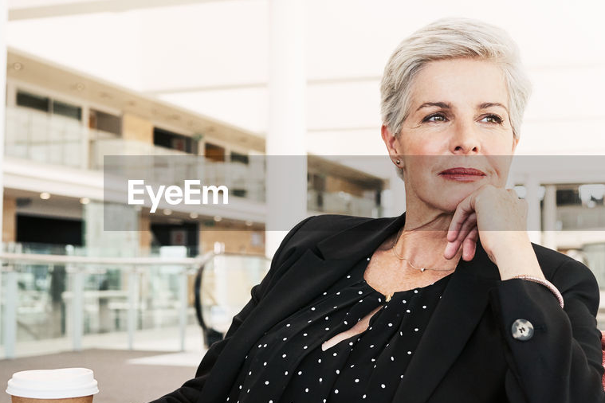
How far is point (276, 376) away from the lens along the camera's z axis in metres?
1.34

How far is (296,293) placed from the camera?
1.51 m

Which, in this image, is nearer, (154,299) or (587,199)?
(154,299)

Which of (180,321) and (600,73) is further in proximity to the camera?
(600,73)

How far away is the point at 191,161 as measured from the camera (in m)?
17.6

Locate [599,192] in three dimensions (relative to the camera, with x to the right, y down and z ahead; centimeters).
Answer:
(423, -13, 1200)

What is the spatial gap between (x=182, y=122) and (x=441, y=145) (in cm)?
1780

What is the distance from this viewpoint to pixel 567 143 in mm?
16732

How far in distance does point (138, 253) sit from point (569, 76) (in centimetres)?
809

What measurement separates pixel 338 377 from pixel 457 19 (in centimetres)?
65

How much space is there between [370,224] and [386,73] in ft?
1.03

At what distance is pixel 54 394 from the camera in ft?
3.12

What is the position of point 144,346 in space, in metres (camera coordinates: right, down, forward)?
(-1.65, 1.51, 8.52)

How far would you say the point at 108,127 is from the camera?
18.3 m

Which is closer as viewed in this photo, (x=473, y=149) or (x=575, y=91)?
(x=473, y=149)

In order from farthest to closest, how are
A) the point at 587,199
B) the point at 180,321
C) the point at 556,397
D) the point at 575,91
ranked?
the point at 575,91, the point at 587,199, the point at 180,321, the point at 556,397

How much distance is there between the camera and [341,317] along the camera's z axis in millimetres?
1431

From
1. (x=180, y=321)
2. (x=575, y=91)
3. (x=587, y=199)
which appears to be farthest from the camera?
(x=575, y=91)

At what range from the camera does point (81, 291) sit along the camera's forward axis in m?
8.15

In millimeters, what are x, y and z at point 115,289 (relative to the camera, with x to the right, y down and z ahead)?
(-1991, 937, 8655)

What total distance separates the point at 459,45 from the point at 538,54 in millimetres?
10580

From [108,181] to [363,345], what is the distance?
15.5 m

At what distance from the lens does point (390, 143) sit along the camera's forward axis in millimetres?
1582
